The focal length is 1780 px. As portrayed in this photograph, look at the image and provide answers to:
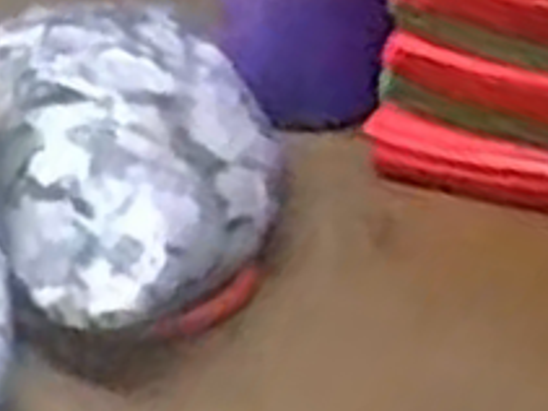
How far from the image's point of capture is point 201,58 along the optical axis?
0.866m

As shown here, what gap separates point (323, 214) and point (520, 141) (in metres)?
0.097

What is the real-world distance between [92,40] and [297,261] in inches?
5.64

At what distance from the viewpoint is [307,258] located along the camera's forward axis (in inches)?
31.84

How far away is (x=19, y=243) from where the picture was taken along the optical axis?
0.753m

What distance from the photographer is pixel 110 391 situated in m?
0.754

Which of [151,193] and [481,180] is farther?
[481,180]

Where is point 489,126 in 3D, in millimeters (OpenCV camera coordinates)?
(100, -37, 824)

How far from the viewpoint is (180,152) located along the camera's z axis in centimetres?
78.6

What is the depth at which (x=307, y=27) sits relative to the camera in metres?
0.897

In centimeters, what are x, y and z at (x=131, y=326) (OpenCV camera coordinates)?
(-5.9, 5.0, 74.4)

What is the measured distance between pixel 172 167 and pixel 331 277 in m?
0.092

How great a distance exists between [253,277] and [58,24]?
0.519 ft

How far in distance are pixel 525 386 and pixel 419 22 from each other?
17.5 cm

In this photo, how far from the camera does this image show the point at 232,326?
787 millimetres

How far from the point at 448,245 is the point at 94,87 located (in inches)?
7.05

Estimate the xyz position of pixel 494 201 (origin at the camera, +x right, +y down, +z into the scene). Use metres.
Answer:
(0.104, -0.002, 0.837)

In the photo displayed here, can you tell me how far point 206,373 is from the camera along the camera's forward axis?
76.9 centimetres

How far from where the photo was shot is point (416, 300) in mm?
808
